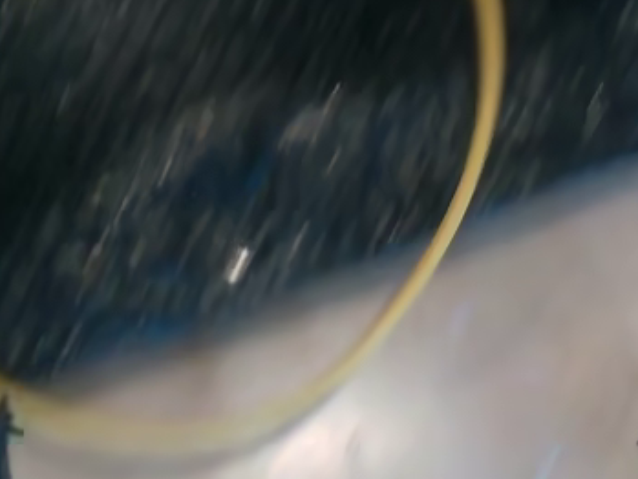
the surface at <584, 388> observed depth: 406 millimetres
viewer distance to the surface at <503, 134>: 412 millimetres
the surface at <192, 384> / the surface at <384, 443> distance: 70 millimetres
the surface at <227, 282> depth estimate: 393 millimetres
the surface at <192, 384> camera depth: 393 millimetres
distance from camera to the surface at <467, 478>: 395 millimetres
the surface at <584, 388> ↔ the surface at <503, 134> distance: 97 millimetres
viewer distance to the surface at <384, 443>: 395 millimetres
